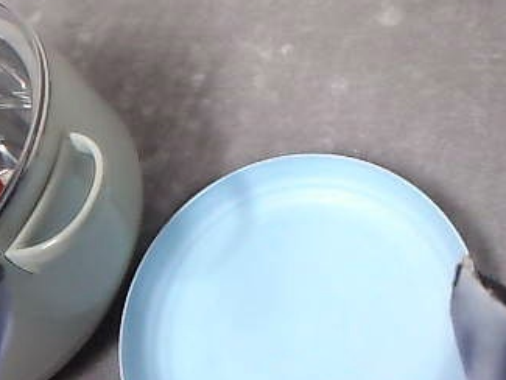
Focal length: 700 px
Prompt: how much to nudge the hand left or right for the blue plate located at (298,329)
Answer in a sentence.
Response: With respect to the gripper tips, the lateral displacement of the blue plate located at (298,329) is 0.038 m to the right.

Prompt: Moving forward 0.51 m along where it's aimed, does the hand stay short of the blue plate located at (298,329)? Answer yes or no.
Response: no

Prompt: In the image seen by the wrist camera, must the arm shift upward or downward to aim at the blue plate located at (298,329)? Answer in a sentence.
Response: In image space, the end effector points at the blue plate located at (298,329) after moving down.

